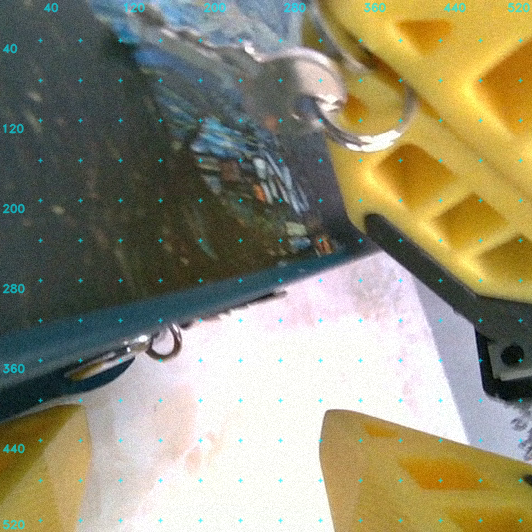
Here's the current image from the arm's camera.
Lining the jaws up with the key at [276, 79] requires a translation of 0 inches to the right and 3 inches up.
